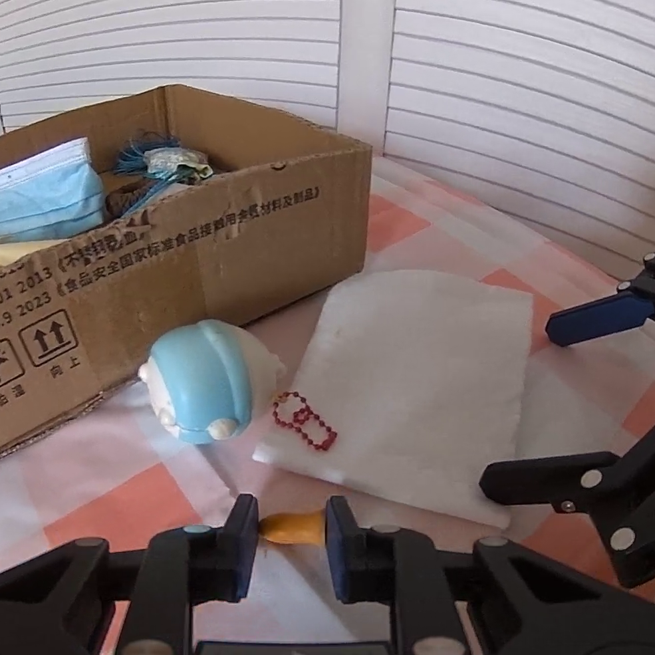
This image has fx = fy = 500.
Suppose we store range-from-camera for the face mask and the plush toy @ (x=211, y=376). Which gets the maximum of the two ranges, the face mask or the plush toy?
the face mask

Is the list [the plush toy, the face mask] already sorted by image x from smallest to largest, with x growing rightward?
no

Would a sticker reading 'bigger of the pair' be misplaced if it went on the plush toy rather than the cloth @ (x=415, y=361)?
yes

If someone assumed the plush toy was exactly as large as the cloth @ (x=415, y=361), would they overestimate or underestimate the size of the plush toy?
overestimate

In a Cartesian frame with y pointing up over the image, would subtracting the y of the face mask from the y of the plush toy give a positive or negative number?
negative

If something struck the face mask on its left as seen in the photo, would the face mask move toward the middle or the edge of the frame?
the middle

